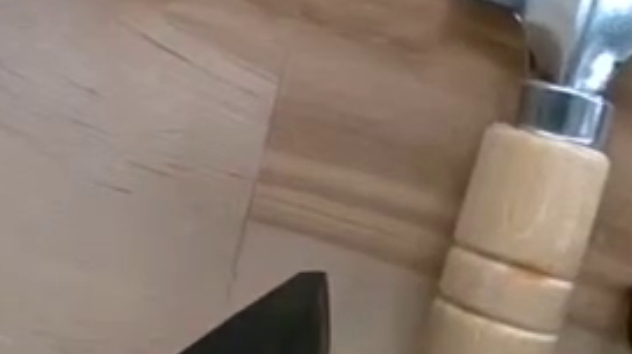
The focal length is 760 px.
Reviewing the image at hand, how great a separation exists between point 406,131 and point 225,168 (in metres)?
0.027

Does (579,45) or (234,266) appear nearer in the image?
(579,45)

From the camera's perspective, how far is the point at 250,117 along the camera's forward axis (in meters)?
0.110

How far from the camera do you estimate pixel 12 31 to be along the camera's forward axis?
0.116 metres

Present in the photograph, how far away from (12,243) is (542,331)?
0.080 metres

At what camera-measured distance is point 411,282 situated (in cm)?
10.8

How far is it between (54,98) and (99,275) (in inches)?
1.06

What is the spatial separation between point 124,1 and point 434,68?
0.045 meters

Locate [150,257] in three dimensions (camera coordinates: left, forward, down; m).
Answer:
(0.024, 0.116, 0.012)

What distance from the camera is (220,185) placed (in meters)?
0.112

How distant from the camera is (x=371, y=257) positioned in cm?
10.9

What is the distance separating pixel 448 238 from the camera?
106 mm

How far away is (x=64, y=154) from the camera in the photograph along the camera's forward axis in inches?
4.59

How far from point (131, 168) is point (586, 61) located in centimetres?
6.6

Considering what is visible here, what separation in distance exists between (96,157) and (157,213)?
1.2 cm

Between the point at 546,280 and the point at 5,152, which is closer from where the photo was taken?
the point at 546,280

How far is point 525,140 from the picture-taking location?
9.3cm

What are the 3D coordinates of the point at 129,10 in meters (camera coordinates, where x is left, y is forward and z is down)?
(0.026, 0.112, -0.024)

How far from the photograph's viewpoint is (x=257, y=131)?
0.110m

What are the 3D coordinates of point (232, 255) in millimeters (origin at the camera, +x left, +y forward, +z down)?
(12, 113, 11)

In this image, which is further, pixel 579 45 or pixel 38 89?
pixel 38 89
